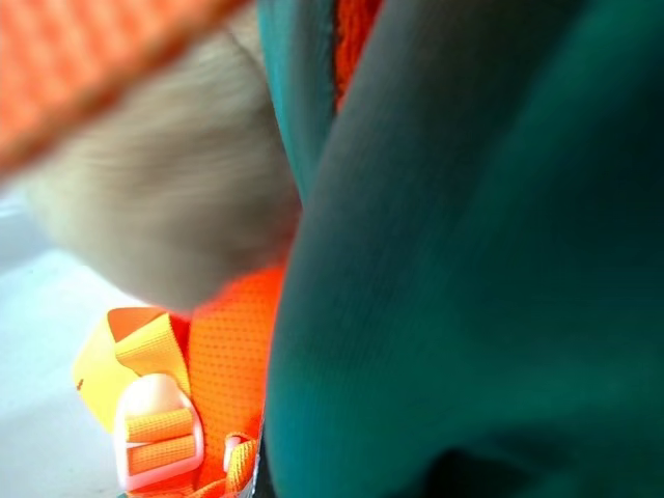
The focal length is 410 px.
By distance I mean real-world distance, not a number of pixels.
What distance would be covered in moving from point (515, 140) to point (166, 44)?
0.248 feet

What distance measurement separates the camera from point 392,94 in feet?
0.16

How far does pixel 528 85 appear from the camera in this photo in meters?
0.04

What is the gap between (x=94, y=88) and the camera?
0.09 m

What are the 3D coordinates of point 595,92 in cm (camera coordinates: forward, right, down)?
(4.4, 2.9, -1.7)

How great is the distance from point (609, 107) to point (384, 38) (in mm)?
26

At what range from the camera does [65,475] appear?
19.6 cm

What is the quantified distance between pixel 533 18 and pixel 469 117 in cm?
1.2

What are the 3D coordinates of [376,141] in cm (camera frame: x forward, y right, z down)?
(5.0, 0.6, -1.3)

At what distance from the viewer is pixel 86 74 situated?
91 millimetres

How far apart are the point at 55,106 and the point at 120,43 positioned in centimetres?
2.2

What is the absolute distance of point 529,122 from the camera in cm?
4.6

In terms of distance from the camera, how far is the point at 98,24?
8.9cm

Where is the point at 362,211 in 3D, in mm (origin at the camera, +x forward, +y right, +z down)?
(52, 5, -5)

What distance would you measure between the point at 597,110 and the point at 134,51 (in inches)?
3.52

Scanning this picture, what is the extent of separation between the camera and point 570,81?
0.04 m

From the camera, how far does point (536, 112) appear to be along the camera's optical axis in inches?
1.78
